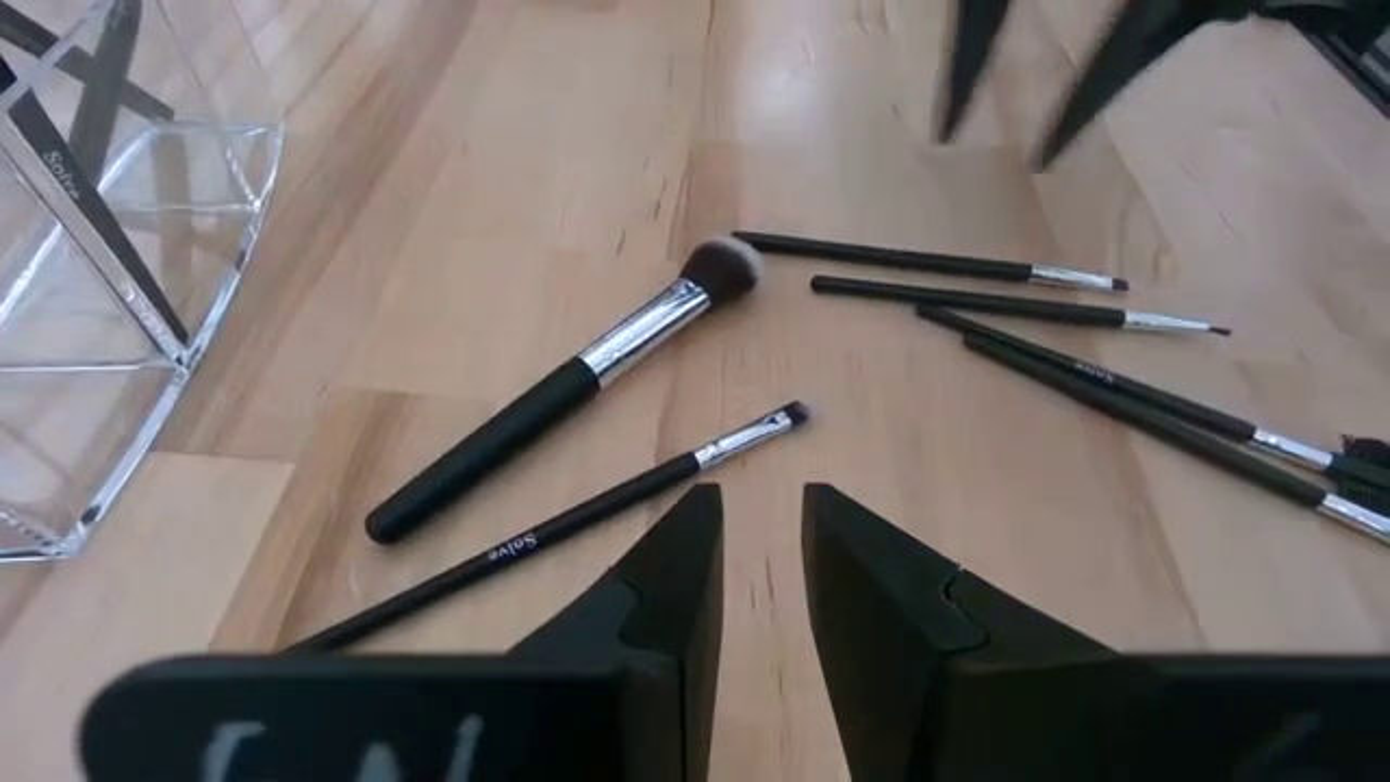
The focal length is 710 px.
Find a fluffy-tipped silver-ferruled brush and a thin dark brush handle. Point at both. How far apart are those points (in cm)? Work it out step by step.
Fluffy-tipped silver-ferruled brush: pixel (722, 272), depth ≈ 21.7 cm
Thin dark brush handle: pixel (567, 389), depth ≈ 19.0 cm
Offset across the image ≈ 5.6 cm
Depth offset = 21.7 - 19.0 = 2.7 cm
Distance = √(offset across the image² + depth offset²) = √(5.6² + 2.7²) = 6.2 cm
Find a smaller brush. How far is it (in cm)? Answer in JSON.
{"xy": [1006, 305], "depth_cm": 23.1}
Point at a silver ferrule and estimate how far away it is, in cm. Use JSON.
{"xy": [678, 305], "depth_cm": 21.1}
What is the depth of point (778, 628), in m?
0.163
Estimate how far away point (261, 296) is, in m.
0.213
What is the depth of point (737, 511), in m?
0.181
